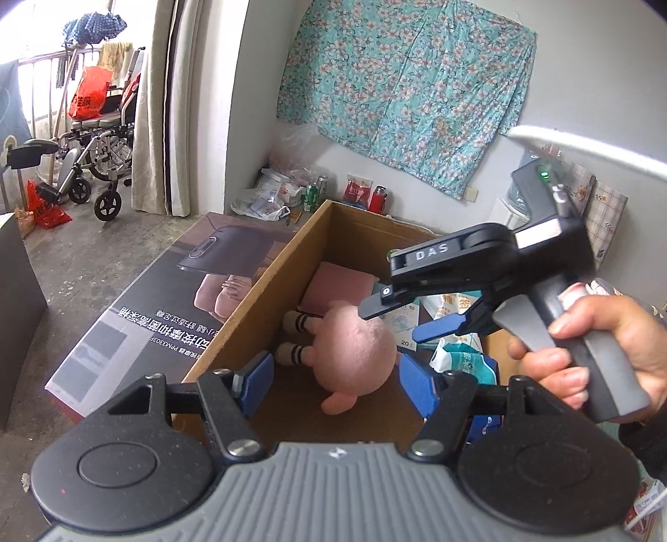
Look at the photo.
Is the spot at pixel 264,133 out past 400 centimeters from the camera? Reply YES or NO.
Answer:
NO
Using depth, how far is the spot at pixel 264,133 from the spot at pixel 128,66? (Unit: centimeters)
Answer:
126.6 centimeters
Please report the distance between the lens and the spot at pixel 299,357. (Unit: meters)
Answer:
0.302 meters
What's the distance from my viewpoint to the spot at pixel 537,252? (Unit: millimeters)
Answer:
163 millimeters
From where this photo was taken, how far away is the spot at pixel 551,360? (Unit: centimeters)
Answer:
14.9 centimeters
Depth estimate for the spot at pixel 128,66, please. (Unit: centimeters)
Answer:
140.9 centimeters
